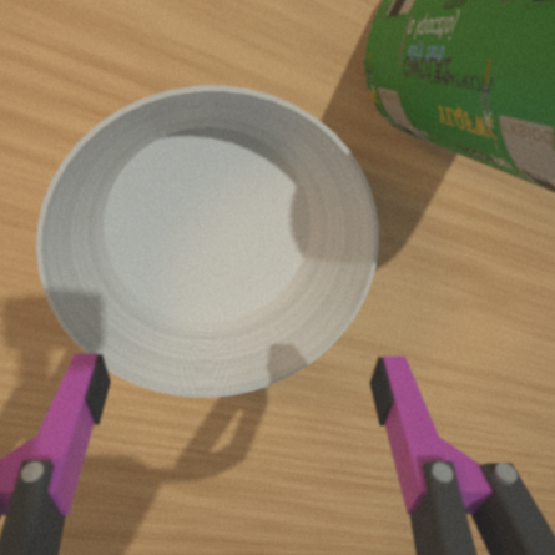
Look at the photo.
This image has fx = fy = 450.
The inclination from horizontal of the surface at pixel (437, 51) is 90°.
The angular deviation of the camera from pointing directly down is 30°.
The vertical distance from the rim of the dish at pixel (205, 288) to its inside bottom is 3 cm.
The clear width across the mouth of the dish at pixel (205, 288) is 12 cm.
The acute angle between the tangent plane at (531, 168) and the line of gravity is 1°.
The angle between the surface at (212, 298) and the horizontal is 0°.
